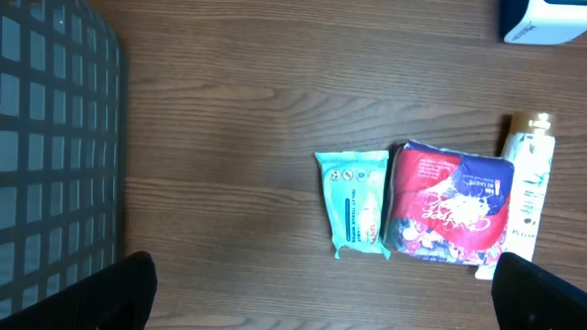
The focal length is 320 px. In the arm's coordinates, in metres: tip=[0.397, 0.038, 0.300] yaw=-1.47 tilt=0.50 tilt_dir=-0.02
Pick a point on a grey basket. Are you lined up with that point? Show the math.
Grey basket: at (62, 59)
Going straight down, the gripper lands at: (301, 192)
Gap right in the picture: about -0.192 m
Gap up in the picture: about 0.116 m
Picture right, in the arm's axes = (cos(yaw), sin(yaw)) = (cos(-1.47), sin(-1.47)) = (0.101, -0.995)
Picture up, in the arm's axes = (-sin(yaw), cos(yaw)) = (0.995, 0.101)
Move = gap right * picture right + gap up * picture up = -0.192 * (0.101, -0.995) + 0.116 * (0.995, 0.101) = (0.096, 0.203) m
New position = tip + move = (0.397, 0.038) + (0.096, 0.203) = (0.493, 0.241) m
Distance to move = sqrt(0.096^2 + 0.203^2) = 0.225 m
Lined up (within 0.02 m)? 0.225 >= 0.02, so no
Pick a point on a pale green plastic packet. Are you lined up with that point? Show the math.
Pale green plastic packet: at (353, 169)
Going straight down, the gripper lands at: (301, 192)
Gap right in the picture: about 0.060 m
Gap up in the picture: about 0.029 m
Picture right, in the arm's axes = (cos(yaw), sin(yaw)) = (cos(-1.47), sin(-1.47)) = (0.101, -0.995)
Picture up, in the arm's axes = (-sin(yaw), cos(yaw)) = (0.995, 0.101)
Move = gap right * picture right + gap up * picture up = 0.060 * (0.101, -0.995) + 0.029 * (0.995, 0.101) = (0.035, -0.057) m
New position = tip + move = (0.397, 0.038) + (0.035, -0.057) = (0.432, -0.019) m
Distance to move = sqrt(0.035^2 + (-0.057)^2) = 0.067 m
Lined up (within 0.02 m)? 0.067 >= 0.02, so no
